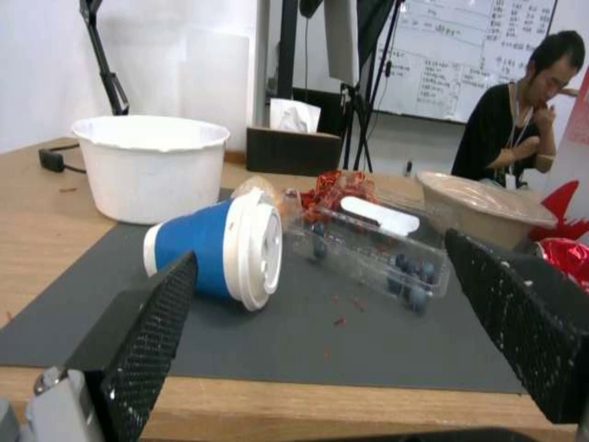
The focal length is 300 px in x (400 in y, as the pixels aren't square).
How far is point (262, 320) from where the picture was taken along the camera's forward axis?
284mm

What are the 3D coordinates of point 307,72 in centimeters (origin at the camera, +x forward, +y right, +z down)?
(255.1, 11.2, -96.8)

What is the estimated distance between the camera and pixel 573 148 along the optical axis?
472 millimetres

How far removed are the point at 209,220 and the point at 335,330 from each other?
0.462 ft

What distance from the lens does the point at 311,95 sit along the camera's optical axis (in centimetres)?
264.8

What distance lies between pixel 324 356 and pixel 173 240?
0.159m

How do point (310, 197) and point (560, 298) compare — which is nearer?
point (560, 298)

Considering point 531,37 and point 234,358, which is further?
point 531,37

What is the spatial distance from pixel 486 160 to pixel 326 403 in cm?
183.8

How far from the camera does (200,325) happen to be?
0.270m

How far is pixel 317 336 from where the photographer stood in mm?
274

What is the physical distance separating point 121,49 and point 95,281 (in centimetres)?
59.4

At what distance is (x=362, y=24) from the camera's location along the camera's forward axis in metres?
1.244

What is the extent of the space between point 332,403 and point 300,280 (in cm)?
13.8

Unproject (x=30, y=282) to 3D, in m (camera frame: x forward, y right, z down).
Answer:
(0.302, -0.270, 0.046)

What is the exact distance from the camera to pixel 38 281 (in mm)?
305

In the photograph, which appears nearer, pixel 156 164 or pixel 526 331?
pixel 526 331

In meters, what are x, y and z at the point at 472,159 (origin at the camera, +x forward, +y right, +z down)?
(1.737, 1.049, -0.282)

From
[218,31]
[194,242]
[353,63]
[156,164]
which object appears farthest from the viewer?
[353,63]

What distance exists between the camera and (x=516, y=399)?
0.775 feet

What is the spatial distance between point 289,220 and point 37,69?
2.468 feet

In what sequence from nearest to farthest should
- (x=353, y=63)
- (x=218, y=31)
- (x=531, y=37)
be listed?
(x=218, y=31)
(x=353, y=63)
(x=531, y=37)

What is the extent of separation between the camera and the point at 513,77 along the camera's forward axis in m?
2.532
